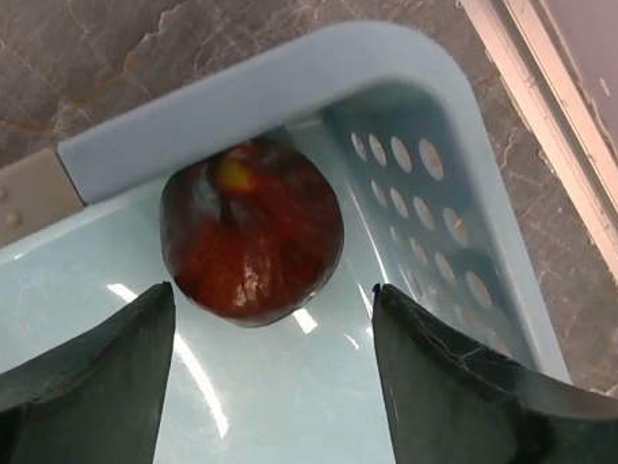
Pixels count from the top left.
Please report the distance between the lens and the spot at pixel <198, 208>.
Approx. 123 millimetres

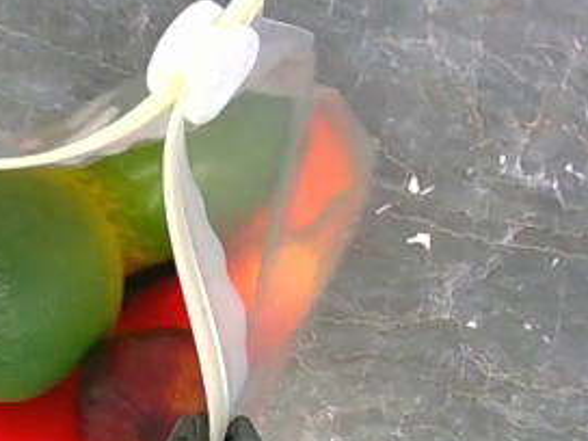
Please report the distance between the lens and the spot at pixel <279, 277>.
Approx. 385 millimetres

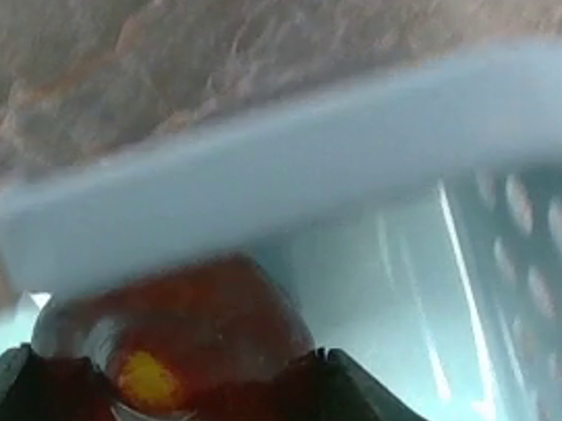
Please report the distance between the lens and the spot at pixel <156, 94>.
Approx. 153 millimetres

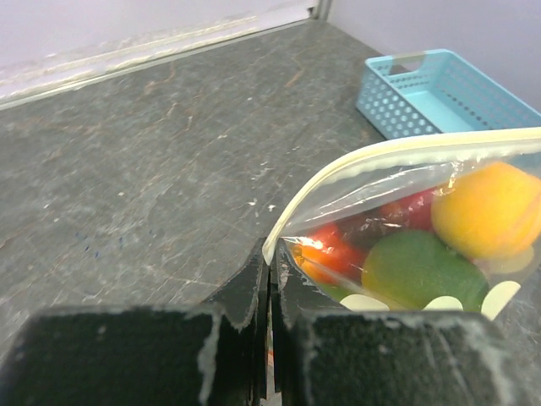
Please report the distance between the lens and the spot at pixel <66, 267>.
Approx. 330 millimetres

